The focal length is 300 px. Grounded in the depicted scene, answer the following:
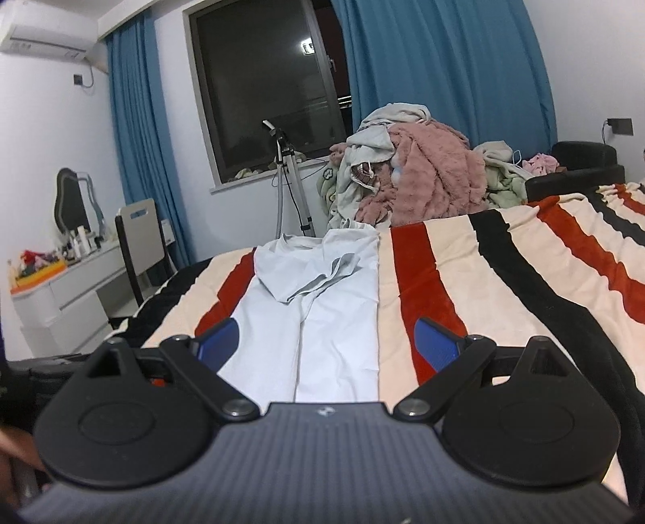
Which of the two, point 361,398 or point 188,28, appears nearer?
point 361,398

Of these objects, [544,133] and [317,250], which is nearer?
[317,250]

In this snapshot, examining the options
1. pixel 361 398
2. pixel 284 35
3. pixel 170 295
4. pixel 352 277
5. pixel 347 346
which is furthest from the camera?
pixel 284 35

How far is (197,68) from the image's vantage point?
5.729 ft

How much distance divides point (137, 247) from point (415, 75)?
1.862 metres

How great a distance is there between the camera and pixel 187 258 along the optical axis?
201.2 cm

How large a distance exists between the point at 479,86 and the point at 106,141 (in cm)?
260.1

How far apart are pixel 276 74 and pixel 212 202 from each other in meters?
1.006

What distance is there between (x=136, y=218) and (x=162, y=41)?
147.6 cm

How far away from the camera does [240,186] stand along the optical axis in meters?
1.940

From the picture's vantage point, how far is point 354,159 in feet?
4.429

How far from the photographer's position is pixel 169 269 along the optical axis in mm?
1620

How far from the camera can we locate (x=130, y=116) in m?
1.684

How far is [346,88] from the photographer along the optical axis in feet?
5.909

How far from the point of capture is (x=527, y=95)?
1.482 meters

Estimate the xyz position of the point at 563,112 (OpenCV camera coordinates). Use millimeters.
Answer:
(1580, -925, 1373)

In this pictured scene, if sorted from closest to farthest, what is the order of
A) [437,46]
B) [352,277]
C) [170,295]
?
[352,277]
[170,295]
[437,46]

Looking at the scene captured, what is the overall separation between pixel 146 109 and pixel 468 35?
7.373 feet

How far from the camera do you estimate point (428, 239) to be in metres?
0.684

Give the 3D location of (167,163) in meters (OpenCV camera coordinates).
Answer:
(-1.136, -0.622, 1.856)

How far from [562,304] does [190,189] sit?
85.41 inches

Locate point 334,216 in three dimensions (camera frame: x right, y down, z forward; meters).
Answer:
(0.036, -0.167, 1.479)

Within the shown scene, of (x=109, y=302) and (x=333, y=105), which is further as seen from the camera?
(x=333, y=105)
